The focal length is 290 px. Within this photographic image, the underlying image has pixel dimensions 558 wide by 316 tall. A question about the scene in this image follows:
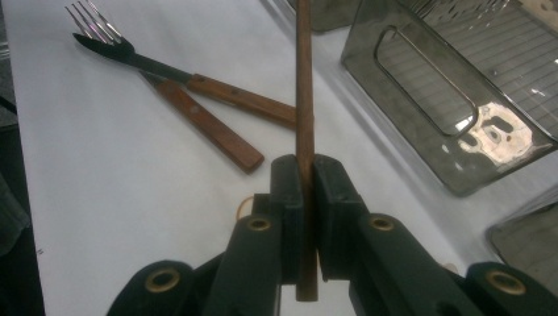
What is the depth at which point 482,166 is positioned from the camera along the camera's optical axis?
0.170 metres

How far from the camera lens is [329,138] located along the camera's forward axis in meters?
0.214

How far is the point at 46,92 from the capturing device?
20.8 centimetres

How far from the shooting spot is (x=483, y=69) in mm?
266

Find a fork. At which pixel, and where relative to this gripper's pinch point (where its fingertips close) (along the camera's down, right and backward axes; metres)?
(99, 33), offset (-0.110, -0.158, -0.123)

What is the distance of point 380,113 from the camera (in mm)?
230

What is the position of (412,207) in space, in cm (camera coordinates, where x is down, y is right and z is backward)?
(3.3, 9.1, -19.4)

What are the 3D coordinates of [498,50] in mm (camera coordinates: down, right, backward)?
(-107, 218, -282)

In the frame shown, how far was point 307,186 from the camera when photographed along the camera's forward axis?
8.6 centimetres

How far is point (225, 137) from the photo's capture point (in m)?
0.193

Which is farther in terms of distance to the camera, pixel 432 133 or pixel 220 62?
pixel 220 62

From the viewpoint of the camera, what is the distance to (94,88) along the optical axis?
0.213 m

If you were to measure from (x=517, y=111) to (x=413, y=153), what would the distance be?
78 mm

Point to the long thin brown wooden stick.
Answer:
(303, 99)

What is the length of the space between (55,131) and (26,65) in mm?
71

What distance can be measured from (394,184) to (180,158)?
0.487ft

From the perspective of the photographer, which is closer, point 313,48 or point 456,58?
point 456,58

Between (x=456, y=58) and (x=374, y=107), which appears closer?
(x=456, y=58)
